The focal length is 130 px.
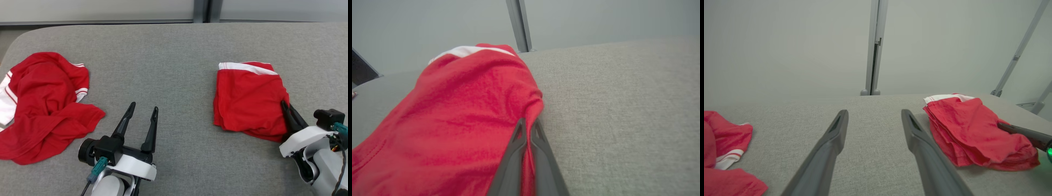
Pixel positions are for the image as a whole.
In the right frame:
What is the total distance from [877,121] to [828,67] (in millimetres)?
458

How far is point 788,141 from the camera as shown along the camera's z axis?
213mm

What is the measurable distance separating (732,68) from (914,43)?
0.807 meters

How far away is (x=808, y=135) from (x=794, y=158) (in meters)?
0.046

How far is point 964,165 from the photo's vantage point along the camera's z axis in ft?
0.618

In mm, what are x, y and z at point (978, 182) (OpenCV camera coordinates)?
(144, 112, 184)

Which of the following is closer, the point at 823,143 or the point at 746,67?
the point at 823,143

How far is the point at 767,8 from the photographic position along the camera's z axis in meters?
0.455

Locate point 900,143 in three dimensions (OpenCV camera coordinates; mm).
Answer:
(39, 69, 230)

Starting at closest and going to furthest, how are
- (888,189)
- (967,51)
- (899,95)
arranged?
(888,189) → (899,95) → (967,51)

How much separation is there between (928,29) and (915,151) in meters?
0.731

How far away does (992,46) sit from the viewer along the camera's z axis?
79.8 cm

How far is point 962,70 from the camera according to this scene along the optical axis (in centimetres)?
84.0

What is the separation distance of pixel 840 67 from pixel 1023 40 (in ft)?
3.910

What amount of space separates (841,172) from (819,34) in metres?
0.560

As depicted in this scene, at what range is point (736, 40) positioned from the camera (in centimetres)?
47.3

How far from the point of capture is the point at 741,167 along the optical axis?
0.168m

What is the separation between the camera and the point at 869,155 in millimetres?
205

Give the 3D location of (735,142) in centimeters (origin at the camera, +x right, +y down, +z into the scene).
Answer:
(-21.2, 5.8, 19.0)

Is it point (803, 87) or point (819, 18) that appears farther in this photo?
point (803, 87)

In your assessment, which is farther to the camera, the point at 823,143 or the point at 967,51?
the point at 967,51

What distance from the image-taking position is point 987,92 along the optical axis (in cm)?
101.2

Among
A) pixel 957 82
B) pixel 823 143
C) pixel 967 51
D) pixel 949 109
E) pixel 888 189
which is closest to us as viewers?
pixel 823 143
